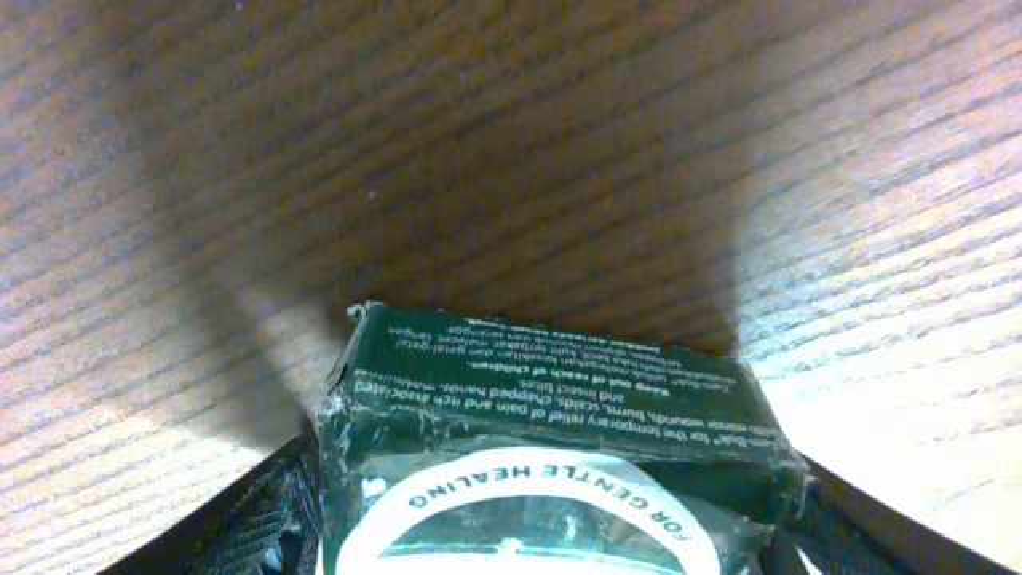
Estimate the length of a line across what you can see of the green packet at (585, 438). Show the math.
Physical size ≈ 6.3 cm
Opposite edges: (320, 438), (784, 438)
Apparent size = 784 − 320 = 464 px
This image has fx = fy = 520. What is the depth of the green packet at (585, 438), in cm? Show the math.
Depth = focal length × physical size ÷ apparent size = 520 × 6.3 ÷ 464 = 7.1 cm
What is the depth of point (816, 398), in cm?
9.2
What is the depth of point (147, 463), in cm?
9.8
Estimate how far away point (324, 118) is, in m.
0.070
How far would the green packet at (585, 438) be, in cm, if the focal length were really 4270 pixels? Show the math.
Depth = focal length × physical size ÷ apparent size = 4270 × 6.3 ÷ 464 = 58.0 cm
